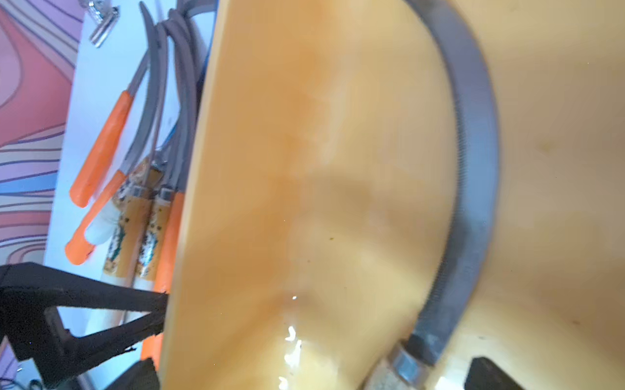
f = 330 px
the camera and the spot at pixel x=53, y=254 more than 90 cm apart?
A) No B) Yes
A) No
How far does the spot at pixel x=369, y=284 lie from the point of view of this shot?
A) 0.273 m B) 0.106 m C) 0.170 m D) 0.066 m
C) 0.170 m
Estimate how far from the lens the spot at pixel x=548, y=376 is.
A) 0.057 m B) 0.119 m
B) 0.119 m
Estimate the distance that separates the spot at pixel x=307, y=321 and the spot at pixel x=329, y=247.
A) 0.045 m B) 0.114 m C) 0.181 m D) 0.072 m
A) 0.045 m
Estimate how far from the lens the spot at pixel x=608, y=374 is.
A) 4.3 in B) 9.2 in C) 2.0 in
A) 4.3 in
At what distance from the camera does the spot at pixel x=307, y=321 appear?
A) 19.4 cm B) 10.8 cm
A) 19.4 cm
